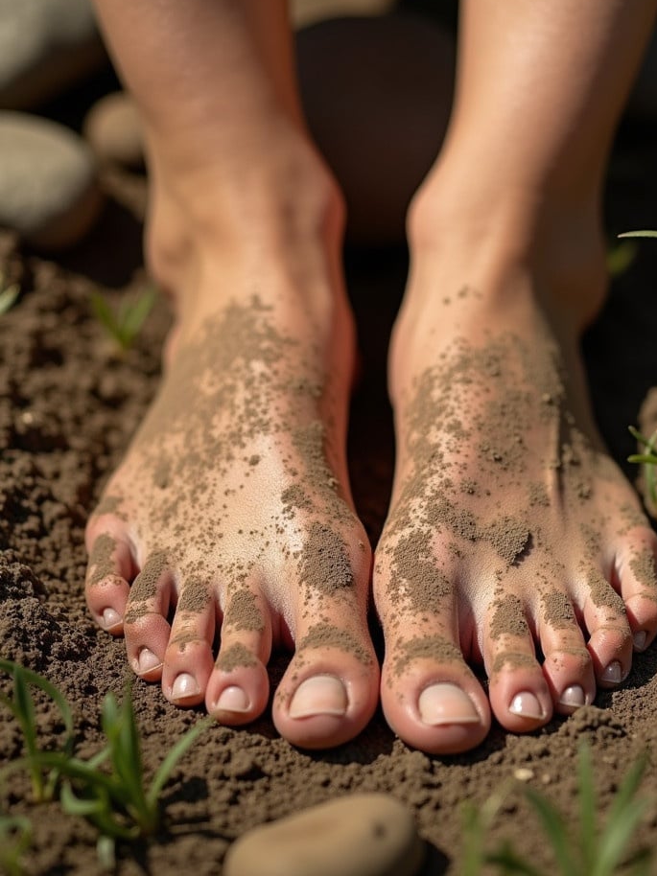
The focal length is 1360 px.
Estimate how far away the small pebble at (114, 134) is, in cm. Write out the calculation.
Edge pixels: (119, 92), (119, 165)
Real size ≈ 3.4 cm
Apparent size = 165 - 92 = 73 px
Depth = focal length · real size / apparent size = 1360 · 3.4 / 73 = 63.3 cm
